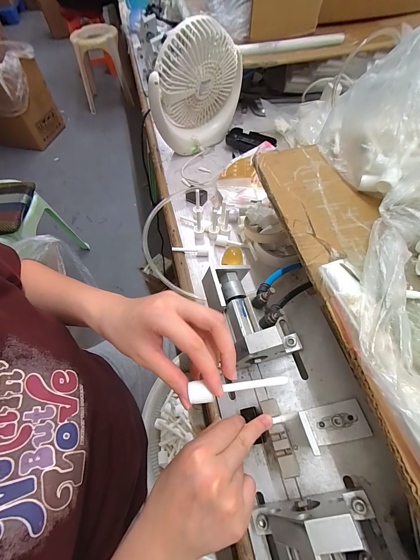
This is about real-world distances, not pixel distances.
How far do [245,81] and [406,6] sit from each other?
39.8 cm

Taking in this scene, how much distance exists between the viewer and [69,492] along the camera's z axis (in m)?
0.189

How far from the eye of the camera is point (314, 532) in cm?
19.9

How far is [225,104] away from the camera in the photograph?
0.584 m

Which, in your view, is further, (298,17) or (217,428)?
(298,17)

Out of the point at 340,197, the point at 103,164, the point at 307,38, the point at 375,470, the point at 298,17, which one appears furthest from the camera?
the point at 103,164

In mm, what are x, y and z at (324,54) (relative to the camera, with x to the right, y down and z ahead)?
(257, -510, 618)

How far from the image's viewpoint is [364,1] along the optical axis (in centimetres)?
63.1

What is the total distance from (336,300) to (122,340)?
198 mm

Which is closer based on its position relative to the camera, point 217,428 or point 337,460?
point 217,428

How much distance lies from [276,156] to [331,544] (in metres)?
0.421

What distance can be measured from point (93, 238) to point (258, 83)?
110.5 cm

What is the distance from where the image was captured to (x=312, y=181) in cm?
35.4

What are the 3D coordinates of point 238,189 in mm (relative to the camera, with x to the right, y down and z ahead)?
(55, -180, 523)

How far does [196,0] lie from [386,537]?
49.95 inches

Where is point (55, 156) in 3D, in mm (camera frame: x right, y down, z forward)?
(-1094, -871, 1775)

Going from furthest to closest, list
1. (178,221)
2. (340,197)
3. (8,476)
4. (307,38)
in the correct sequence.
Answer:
(307,38), (178,221), (340,197), (8,476)

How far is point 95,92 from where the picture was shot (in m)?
1.999

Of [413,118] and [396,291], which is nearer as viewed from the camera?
[396,291]

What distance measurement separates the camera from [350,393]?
0.288 meters

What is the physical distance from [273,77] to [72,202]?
1.342m

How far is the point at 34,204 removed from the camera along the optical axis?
36.92 inches

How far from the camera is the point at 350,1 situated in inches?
24.32
